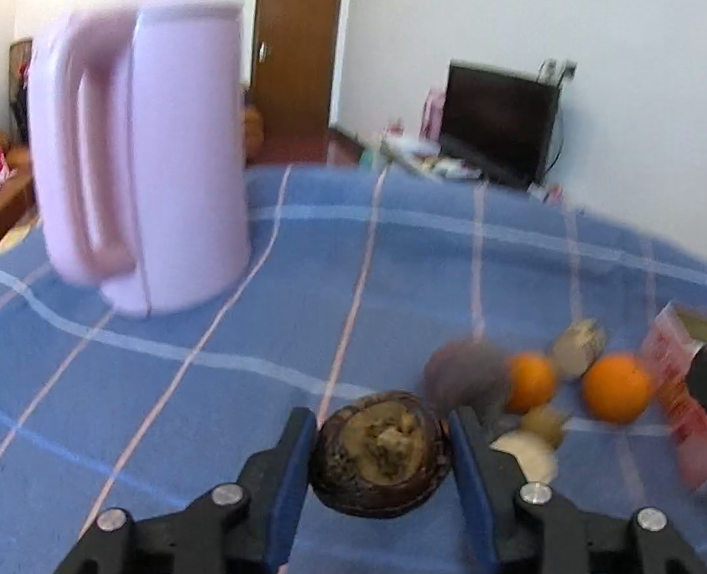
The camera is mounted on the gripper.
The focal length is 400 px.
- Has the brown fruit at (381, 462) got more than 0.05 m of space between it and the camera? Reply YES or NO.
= YES.
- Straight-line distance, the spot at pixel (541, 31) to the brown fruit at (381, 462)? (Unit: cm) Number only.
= 196.5
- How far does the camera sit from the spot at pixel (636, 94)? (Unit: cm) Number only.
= 104.7
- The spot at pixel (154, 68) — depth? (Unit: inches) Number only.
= 7.5
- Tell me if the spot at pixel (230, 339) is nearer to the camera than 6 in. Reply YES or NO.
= NO.
